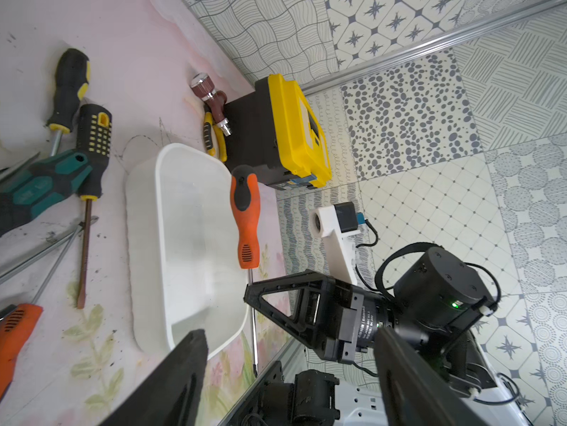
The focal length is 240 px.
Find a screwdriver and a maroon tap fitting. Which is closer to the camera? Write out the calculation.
Screwdriver: at (93, 142), depth ~ 23.9 cm
Maroon tap fitting: at (201, 85), depth ~ 43.1 cm
Compare the depths: 23.9 < 43.1
Answer: screwdriver
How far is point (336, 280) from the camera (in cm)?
25.5
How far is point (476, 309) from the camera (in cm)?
23.4
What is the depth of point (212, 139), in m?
0.454
